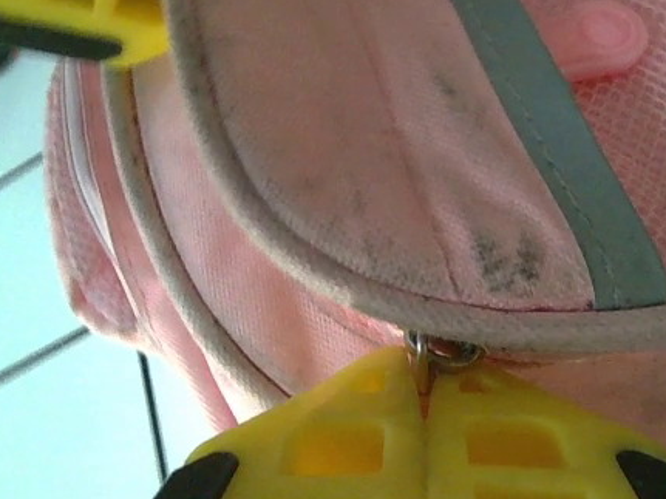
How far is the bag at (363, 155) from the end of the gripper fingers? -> 3.7 cm
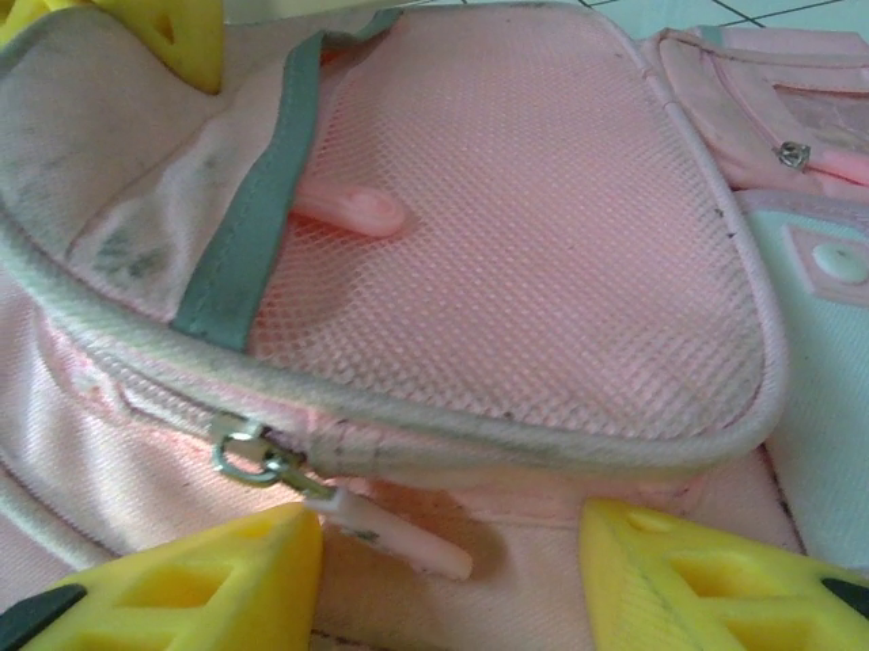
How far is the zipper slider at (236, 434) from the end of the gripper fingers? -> 3.9 cm
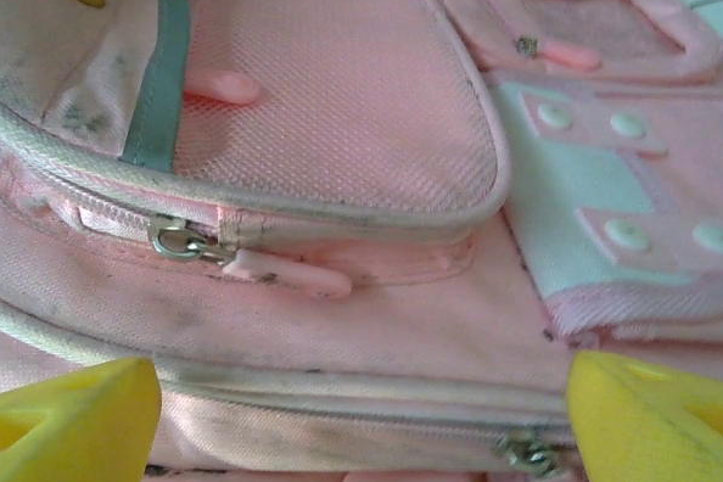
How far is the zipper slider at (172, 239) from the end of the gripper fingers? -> 5.4 cm
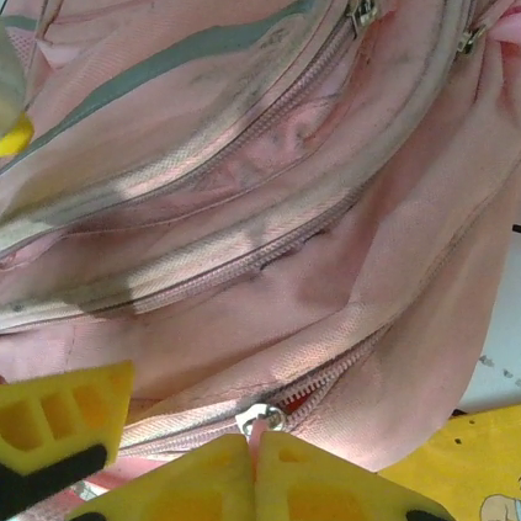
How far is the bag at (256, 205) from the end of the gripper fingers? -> 7.1 cm
